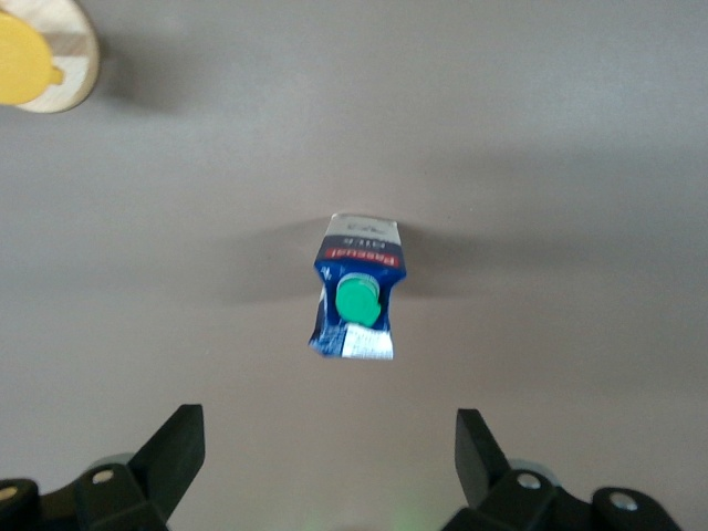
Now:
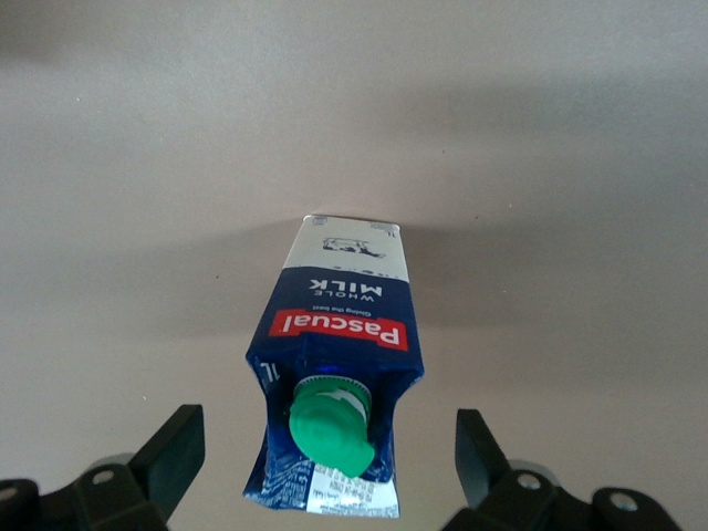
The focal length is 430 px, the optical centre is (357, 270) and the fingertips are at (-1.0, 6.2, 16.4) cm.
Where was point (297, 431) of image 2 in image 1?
[340, 302]
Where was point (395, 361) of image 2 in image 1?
[391, 270]
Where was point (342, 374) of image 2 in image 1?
[363, 275]
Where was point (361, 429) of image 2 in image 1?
[373, 300]
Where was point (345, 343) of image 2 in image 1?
[365, 262]
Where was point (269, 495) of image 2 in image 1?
[323, 342]
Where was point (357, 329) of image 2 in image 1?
[371, 256]
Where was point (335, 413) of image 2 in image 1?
[360, 291]
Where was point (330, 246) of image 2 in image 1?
[352, 227]
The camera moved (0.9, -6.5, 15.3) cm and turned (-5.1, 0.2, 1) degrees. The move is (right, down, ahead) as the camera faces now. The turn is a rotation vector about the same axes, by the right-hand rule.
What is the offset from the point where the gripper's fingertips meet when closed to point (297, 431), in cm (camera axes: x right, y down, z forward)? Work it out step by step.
Same point in image 1: (340, 302)
Lens distortion: small
Corrected for the turn = (340, 302) rotated by (5.1, -0.2, -1) degrees = (339, 264)
Shift in y = 264 - 431 = -167 px
Pixels from centre = 264 - 270 = -6 px
Depth = (focal length * move down - pixels from centre * move ahead) / shift = (430 * (-6.5) - (-6) * 15.3) / (-167) = (-2795 - (-91.8)) / (-167) = -2703.2 / (-167) = 16.2 cm
Right of the camera = (x - centre x) * depth / focal length = (297 - 357) * 16.2 / 430 = -2.3 cm
Down from the camera = (y - centre y) * depth / focal length = (431 - 270) * 16.2 / 430 = 6.1 cm
From the fingertips = (right, down, depth) - fingertips = (-2.3, 6.1, 16.2) - (-1.0, 6.2, 16.4) = (-1.3, -0.1, -0.2) cm
Would the fingertips close on that exact spot? yes
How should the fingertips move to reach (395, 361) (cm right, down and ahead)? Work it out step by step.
Same point in image 1: (391, 270)
Lens distortion: small
Corrected for the turn = (391, 270) rotated by (5.1, -0.2, -1) degrees = (389, 231)
Shift in y = 231 - 361 = -130 px
Pixels from centre = 231 - 270 = -39 px
Depth = (focal length * move down - pixels from centre * move ahead) / shift = (430 * (-6.5) - (-39) * 15.3) / (-130) = (-2795 - (-596.7)) / (-130) = -2198.3 / (-130) = 16.9 cm
Right of the camera = (x - centre x) * depth / focal length = (395 - 357) * 16.9 / 430 = 1.5 cm
Down from the camera = (y - centre y) * depth / focal length = (361 - 270) * 16.9 / 430 = 3.6 cm
From the fingertips = (right, down, depth) - fingertips = (1.5, 3.6, 16.9) - (-1.0, 6.2, 16.4) = (2.5, -2.6, 0.5) cm
Would the fingertips close on that exact spot? no
